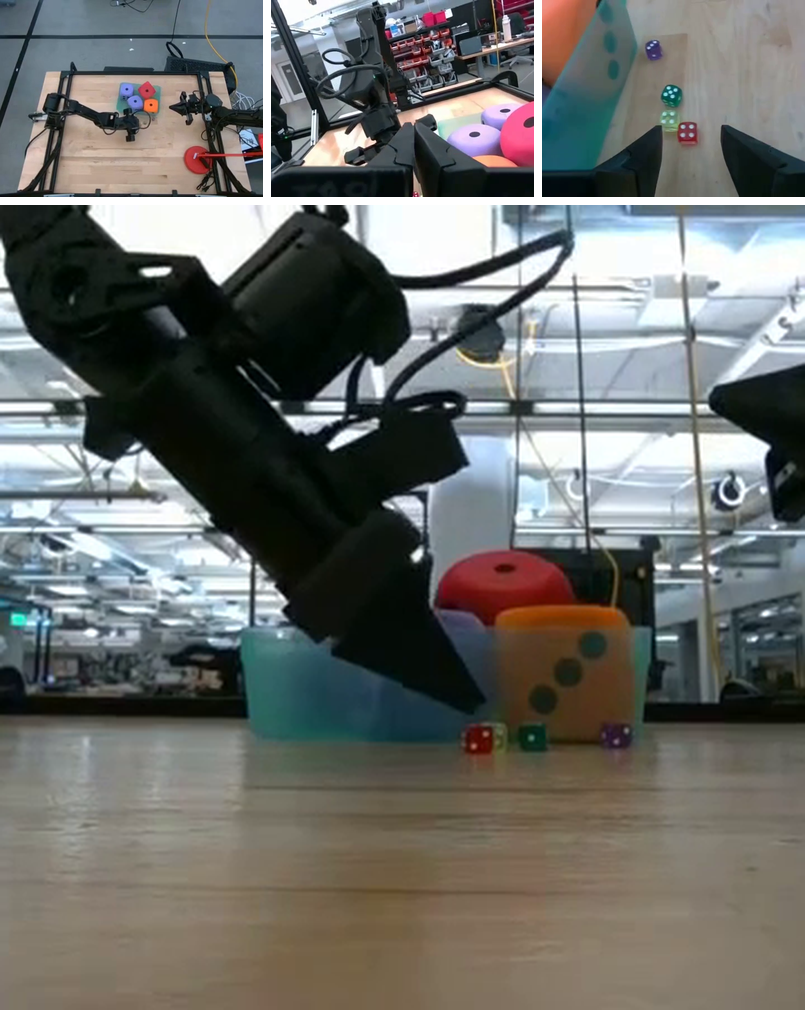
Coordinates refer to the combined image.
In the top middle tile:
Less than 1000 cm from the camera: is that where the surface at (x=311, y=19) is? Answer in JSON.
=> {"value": true}
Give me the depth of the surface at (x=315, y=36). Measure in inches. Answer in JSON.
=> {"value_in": 182.9}
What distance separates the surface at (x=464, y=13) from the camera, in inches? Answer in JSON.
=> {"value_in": 156.0}
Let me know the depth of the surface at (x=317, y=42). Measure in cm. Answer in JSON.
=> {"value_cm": 470.1}
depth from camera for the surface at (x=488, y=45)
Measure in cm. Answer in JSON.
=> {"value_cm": 230.3}
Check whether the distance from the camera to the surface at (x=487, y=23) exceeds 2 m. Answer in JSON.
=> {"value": true}
